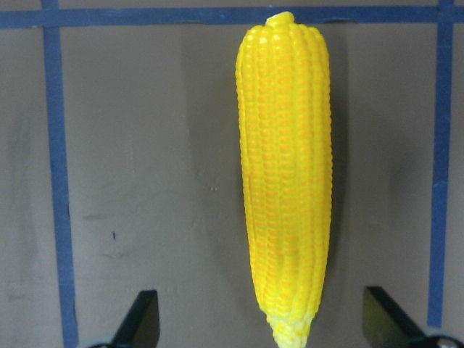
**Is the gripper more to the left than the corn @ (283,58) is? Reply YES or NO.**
YES.

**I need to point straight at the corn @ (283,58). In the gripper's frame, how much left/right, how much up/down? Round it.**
Right by 1 cm; up by 11 cm.

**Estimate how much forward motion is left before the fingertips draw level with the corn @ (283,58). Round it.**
1 cm.

